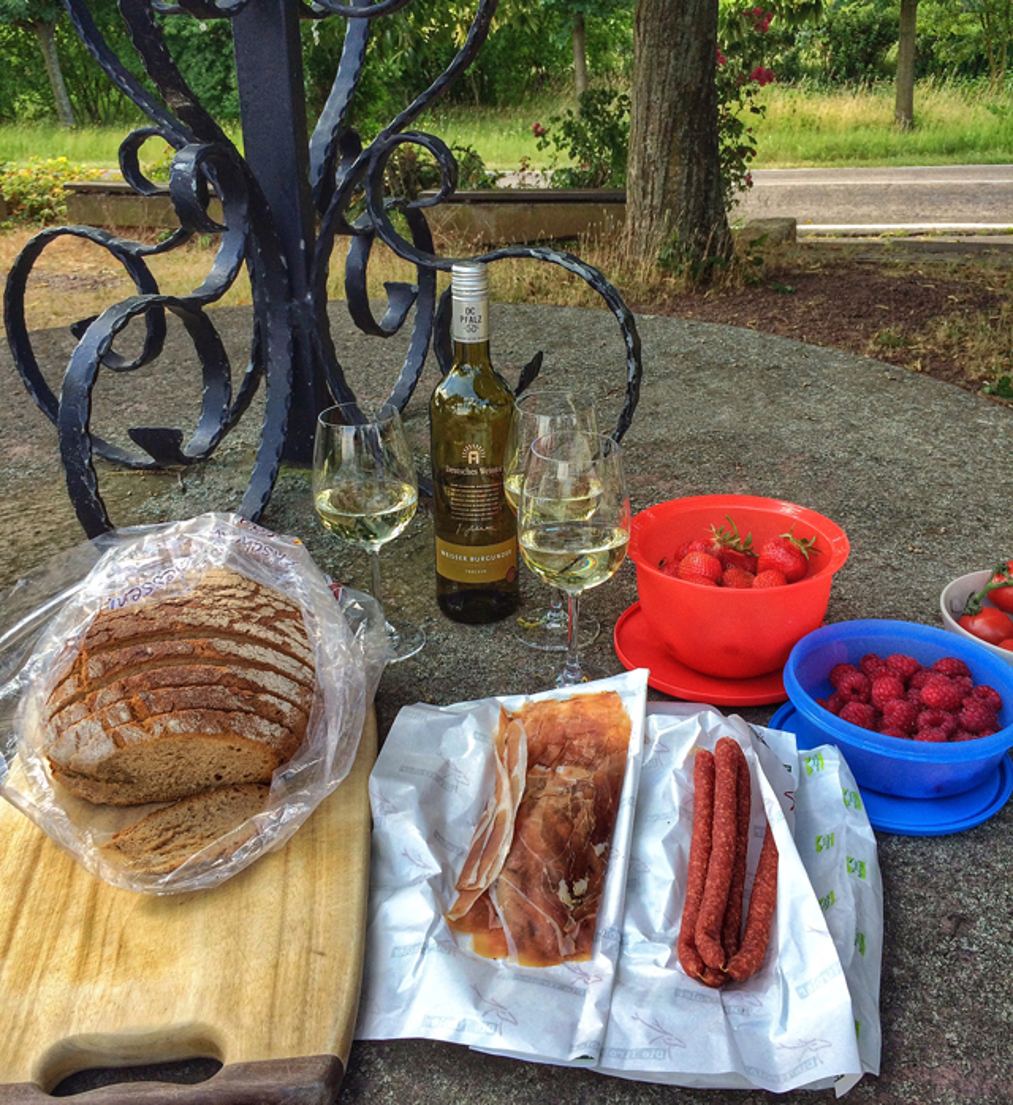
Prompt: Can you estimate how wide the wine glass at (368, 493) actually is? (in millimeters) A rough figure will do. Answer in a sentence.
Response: The physical width of the wine glass at (368, 493) comes out to 86 millimetres.

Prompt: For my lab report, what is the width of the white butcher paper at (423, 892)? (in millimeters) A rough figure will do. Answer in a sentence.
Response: The true width of the white butcher paper at (423, 892) is 229 millimetres.

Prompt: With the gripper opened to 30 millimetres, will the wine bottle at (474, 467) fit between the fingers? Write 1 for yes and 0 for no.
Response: 0

